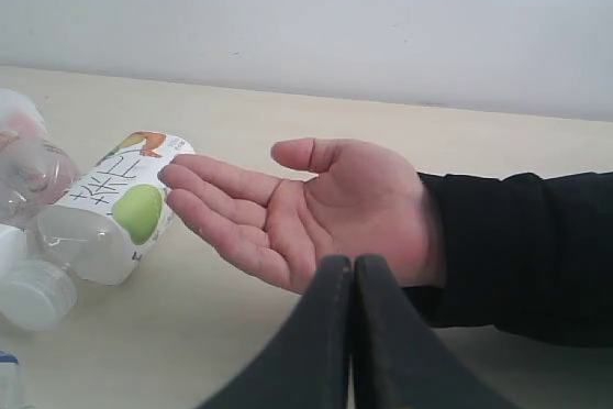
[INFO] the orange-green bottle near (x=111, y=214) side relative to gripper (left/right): Left.
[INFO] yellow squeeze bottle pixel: Can't see any yellow squeeze bottle.
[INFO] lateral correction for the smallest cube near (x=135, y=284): Not in frame.
